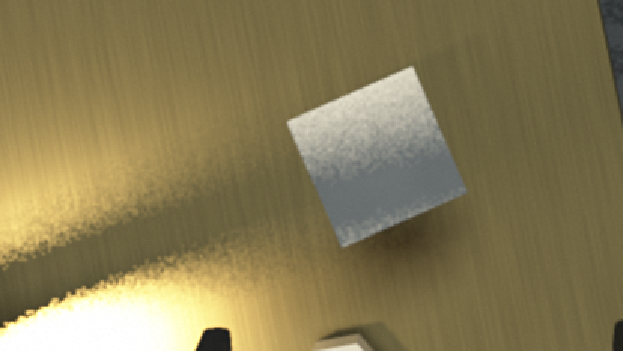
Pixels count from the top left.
The block located at (376,157) and the point at (182,8) sit about 138 millimetres from each other.
The picture puts the block located at (376,157) at a depth of 321 millimetres.
Of the point at (298,137) and the point at (182,8), the one sitting further away is the point at (182,8).
The depth at the point at (577,6) is 367 millimetres.
From the point at (21,32) to the point at (92,54) it is 38 millimetres.
The distance between the lens and the point at (88,133) is 395 millimetres.
